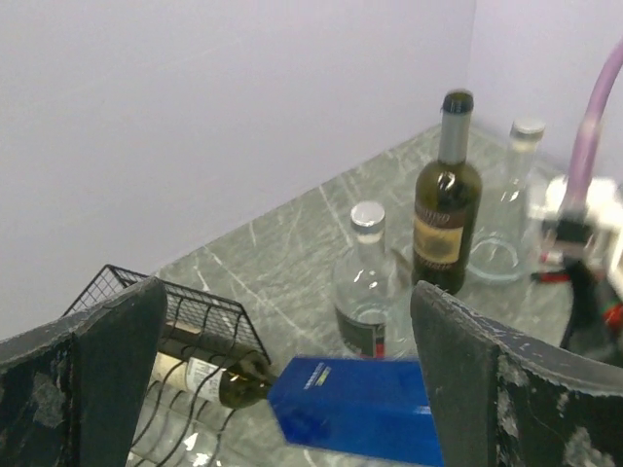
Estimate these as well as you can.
Seen from the camera, which is farther off, pixel column 526, row 449 or pixel column 596, row 280? Answer in JSON.
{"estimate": "pixel column 596, row 280"}

I'd like to know which is nearer the camera: pixel column 392, row 339 or pixel column 190, row 125. Answer in JSON.
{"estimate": "pixel column 392, row 339"}

What distance separates pixel column 76, row 341 from the camera? (in centimetres) Roughly is fine. Answer in JSON.
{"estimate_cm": 9}

What's the difference between how far pixel column 493, row 251 is and how far pixel column 126, row 433 is from the camera? (in centimetres) Roughly is fine. Answer in JSON.
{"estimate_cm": 51}

What distance separates pixel column 76, row 341 from pixel column 596, row 280? (in centimetres) Roughly is fine. Answer in JSON.
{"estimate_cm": 25}

I'd like to know the distance between pixel column 190, row 125 and pixel column 126, row 433. (in centimetres) Roughly is fine. Answer in JSON.
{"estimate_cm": 55}

